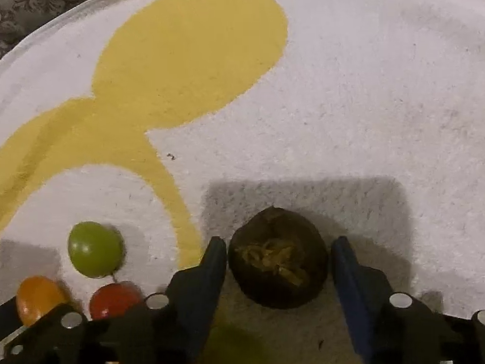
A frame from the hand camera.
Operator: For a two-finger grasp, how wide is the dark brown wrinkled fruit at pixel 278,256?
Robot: 3.7 centimeters
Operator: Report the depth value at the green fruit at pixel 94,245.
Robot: 12.3 centimeters
